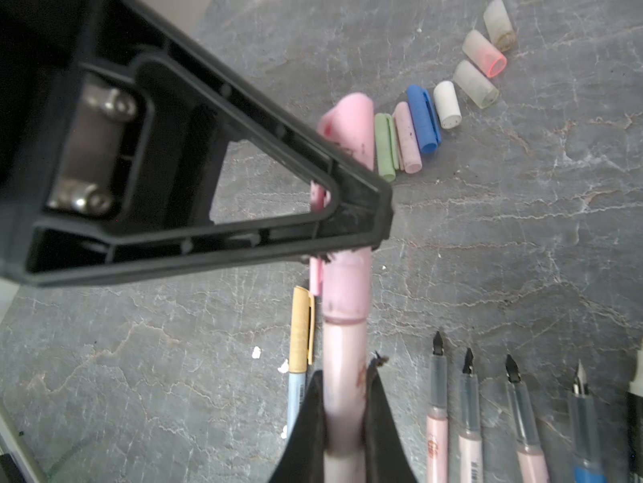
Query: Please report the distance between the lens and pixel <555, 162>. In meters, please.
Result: 0.167 meters.
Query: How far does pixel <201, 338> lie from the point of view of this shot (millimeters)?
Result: 263 millimeters.
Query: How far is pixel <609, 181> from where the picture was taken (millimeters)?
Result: 151 millimeters.
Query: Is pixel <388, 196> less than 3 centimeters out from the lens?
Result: No.
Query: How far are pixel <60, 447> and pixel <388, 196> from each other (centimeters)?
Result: 43.8 centimeters.
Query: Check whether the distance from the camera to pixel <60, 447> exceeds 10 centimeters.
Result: Yes.
